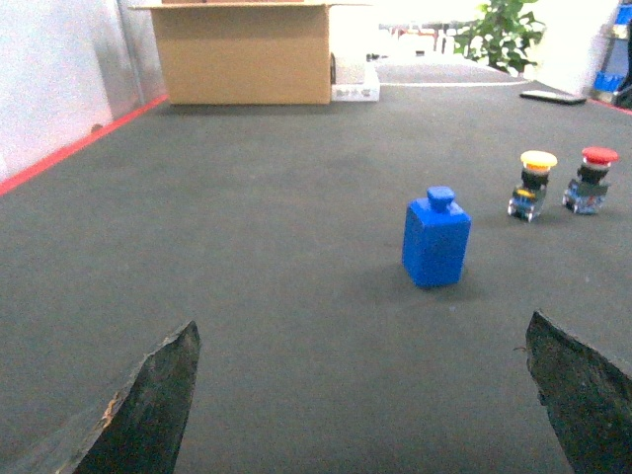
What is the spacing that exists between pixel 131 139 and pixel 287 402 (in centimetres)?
76.5

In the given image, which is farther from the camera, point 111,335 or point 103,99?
point 103,99

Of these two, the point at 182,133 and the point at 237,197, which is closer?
the point at 237,197

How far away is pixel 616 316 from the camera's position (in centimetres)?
35.2

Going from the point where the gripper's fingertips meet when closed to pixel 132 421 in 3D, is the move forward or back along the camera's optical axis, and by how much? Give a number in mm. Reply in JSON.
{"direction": "back", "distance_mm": 30}

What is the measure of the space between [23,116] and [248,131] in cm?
41.3

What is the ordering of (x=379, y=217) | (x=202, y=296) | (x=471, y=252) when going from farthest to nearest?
(x=379, y=217)
(x=471, y=252)
(x=202, y=296)

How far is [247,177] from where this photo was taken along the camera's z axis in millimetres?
651

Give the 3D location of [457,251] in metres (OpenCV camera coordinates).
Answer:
(0.124, 0.004, 0.372)

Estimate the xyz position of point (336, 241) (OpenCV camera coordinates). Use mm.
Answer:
(13, -7, 467)

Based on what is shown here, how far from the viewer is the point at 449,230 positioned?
358 mm

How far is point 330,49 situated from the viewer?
1088mm

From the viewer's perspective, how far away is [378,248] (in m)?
0.452

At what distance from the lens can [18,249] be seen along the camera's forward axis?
46.4 centimetres

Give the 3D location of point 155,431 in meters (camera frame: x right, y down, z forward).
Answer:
(-0.033, 0.036, 0.078)

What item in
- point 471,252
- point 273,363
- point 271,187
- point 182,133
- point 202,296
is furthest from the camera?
point 182,133

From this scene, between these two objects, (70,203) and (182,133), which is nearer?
(70,203)

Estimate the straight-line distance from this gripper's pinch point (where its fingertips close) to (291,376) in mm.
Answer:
219

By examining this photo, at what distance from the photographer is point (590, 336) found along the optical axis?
0.332 m

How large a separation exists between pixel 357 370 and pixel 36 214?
1.653ft

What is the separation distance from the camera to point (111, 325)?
1.148 ft

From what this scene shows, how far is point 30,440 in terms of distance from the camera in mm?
261

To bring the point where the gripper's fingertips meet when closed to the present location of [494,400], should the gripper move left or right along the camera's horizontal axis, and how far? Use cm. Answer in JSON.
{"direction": "right", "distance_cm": 11.2}

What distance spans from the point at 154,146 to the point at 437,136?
58.6cm

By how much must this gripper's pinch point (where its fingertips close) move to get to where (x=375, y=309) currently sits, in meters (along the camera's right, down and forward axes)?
(0.038, 0.034, 0.265)

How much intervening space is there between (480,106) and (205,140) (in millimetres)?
761

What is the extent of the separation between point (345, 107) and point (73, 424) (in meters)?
1.127
